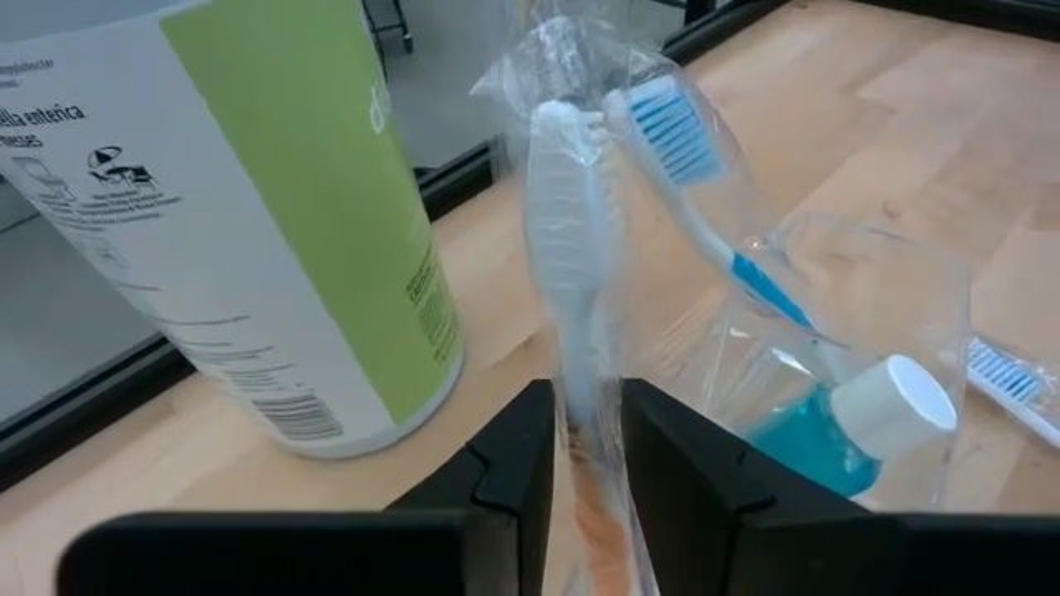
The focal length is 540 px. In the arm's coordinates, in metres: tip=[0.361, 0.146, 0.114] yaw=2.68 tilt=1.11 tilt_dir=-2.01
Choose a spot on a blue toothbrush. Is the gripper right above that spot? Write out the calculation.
Blue toothbrush: at (676, 136)
Spot straight below the gripper: (583, 396)
Gap right in the image: about 0.023 m
Gap up in the image: about 0.045 m
Image right, in the arm's axes = (cos(yaw), sin(yaw)) = (cos(2.68), sin(2.68)) = (-0.895, 0.445)
Image up, in the arm's axes = (-sin(yaw), cos(yaw)) = (-0.445, -0.895)
Move = gap right * image right + gap up * image up = 0.023 * (-0.895, 0.445) + 0.045 * (-0.445, -0.895) = (-0.041, -0.030) m
Goal = tip + move = (0.361, 0.146) + (-0.041, -0.030) = (0.320, 0.116) m
Length of the move = sqrt((-0.041)^2 + (-0.030)^2) = 0.051 m
Lined up (within 0.02 m)? 0.051 >= 0.02, so no
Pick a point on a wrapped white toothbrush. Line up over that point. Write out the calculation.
Wrapped white toothbrush: at (568, 216)
Spot straight below the gripper: (583, 396)
Gap right in the image: about -0.002 m
Gap up in the image: about 0.021 m
Image right, in the arm's axes = (cos(yaw), sin(yaw)) = (cos(2.68), sin(2.68)) = (-0.895, 0.445)
Image up, in the arm's axes = (-sin(yaw), cos(yaw)) = (-0.445, -0.895)
Move = gap right * image right + gap up * image up = -0.002 * (-0.895, 0.445) + 0.021 * (-0.445, -0.895) = (-0.008, -0.020) m
Goal = tip + move = (0.361, 0.146) + (-0.008, -0.020) = (0.353, 0.126) m
Length of the move = sqrt((-0.008)^2 + (-0.020)^2) = 0.022 m
Lined up before the move (within 0.02 m)? 0.022 >= 0.02, so no
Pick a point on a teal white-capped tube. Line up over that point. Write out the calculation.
Teal white-capped tube: at (862, 413)
Spot straight below the gripper: (583, 396)
Gap right in the image: about 0.076 m
Gap up in the image: about 0.014 m, ignoring height (the point only appears below the landing spot because of the viewpoint)
Image right, in the arm's axes = (cos(yaw), sin(yaw)) = (cos(2.68), sin(2.68)) = (-0.895, 0.445)
Image up, in the arm's axes = (-sin(yaw), cos(yaw)) = (-0.445, -0.895)
Move = gap right * image right + gap up * image up = 0.076 * (-0.895, 0.445) + 0.014 * (-0.445, -0.895) = (-0.074, 0.021) m
Goal = tip + move = (0.361, 0.146) + (-0.074, 0.021) = (0.287, 0.167) m
Length of the move = sqrt((-0.074)^2 + 0.021^2) = 0.077 m
Lined up before the move (within 0.02 m)? 0.077 >= 0.02, so no
